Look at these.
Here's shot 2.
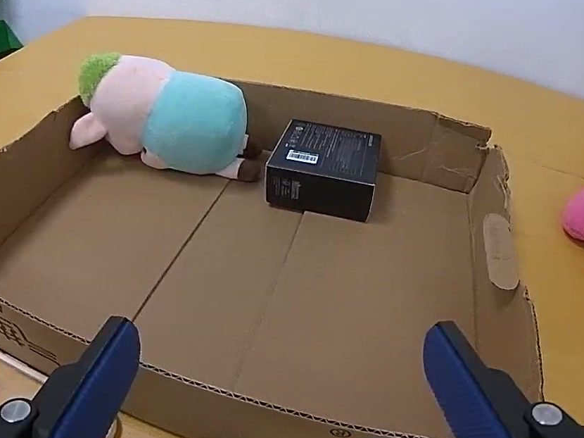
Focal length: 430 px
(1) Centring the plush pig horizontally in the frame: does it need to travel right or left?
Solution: right
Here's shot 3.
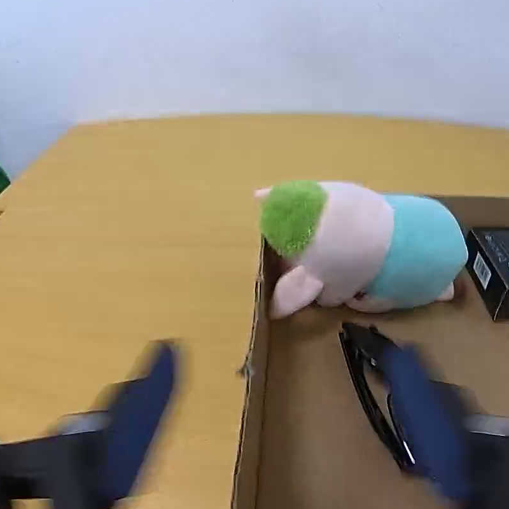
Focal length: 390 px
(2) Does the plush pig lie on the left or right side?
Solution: right
